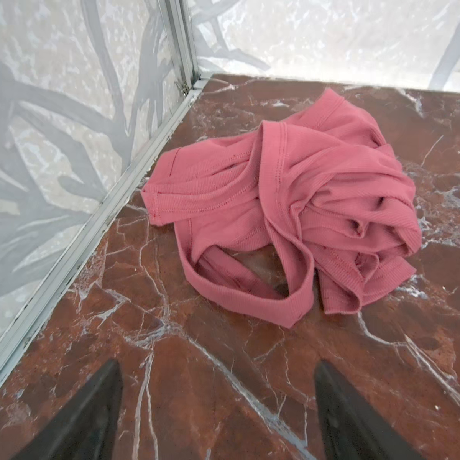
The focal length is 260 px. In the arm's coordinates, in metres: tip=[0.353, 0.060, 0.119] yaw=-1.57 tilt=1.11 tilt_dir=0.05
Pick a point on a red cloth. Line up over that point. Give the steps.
Red cloth: at (303, 184)
Spot straight below the gripper: (237, 406)
Offset right in the image ≈ 0.066 m
Offset up in the image ≈ 0.141 m
Image right, in the arm's axes = (cos(yaw), sin(yaw)) = (cos(-1.57), sin(-1.57)) = (0.001, -1.000)
Image up, in the arm's axes = (-sin(yaw), cos(yaw)) = (1.000, 0.001)
Move = offset right * image right + offset up * image up = 0.066 * (0.001, -1.000) + 0.141 * (1.000, 0.001) = (0.141, -0.066) m
Goal = tip + move = (0.353, 0.060) + (0.141, -0.066) = (0.494, -0.006) m
Distance to move = sqrt(0.141^2 + (-0.066)^2) = 0.156 m
Lined up before moving (within 0.02 m)? 0.156 >= 0.02, so no
